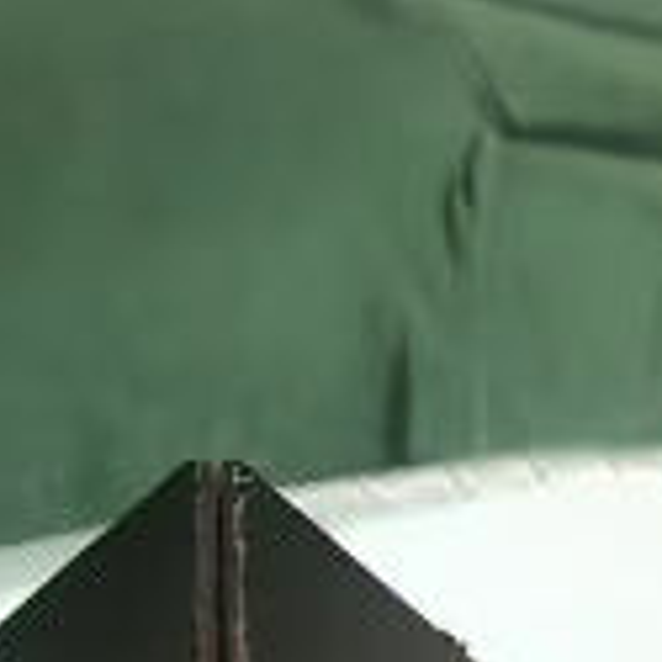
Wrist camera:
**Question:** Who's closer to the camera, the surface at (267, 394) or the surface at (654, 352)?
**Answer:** the surface at (267, 394)

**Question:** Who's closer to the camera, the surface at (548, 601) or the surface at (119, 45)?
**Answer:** the surface at (119, 45)

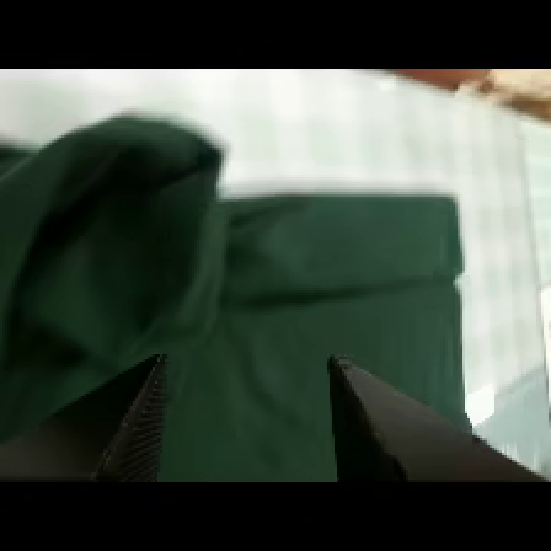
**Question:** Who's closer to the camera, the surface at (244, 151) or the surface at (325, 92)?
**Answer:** the surface at (244, 151)

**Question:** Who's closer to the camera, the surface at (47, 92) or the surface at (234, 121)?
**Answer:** the surface at (47, 92)

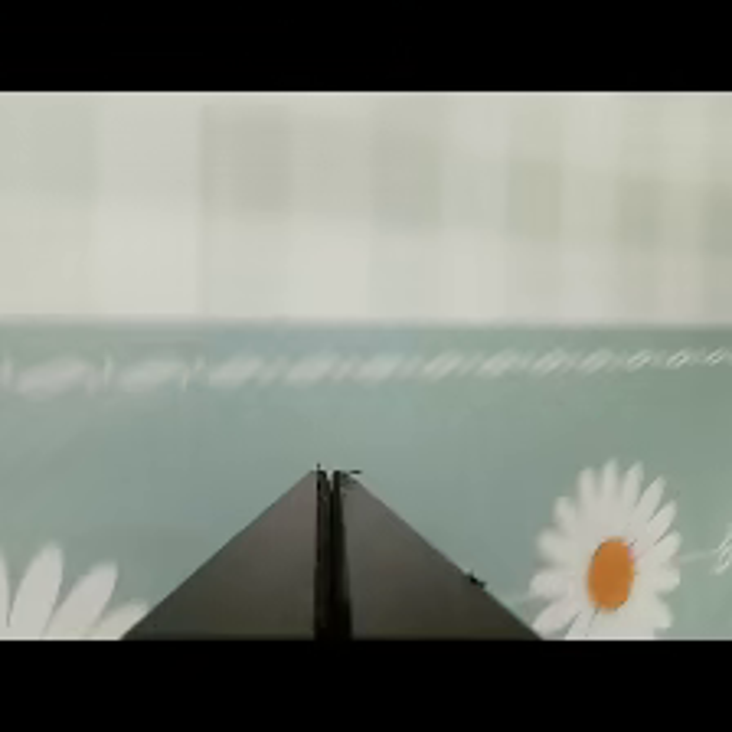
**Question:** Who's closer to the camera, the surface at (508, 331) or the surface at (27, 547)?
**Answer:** the surface at (27, 547)

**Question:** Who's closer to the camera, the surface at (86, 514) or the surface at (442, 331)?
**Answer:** the surface at (86, 514)

